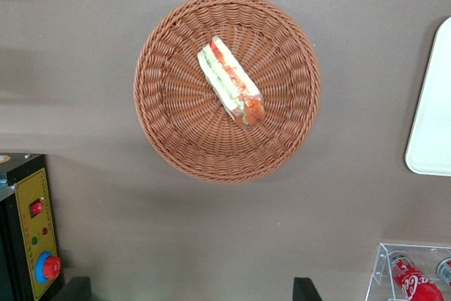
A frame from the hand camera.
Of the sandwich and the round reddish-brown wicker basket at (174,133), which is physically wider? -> The round reddish-brown wicker basket.
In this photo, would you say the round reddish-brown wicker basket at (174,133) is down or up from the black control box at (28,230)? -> Up.
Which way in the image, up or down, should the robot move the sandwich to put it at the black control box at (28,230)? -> Down.
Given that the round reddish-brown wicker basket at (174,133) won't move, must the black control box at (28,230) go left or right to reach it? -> Right.
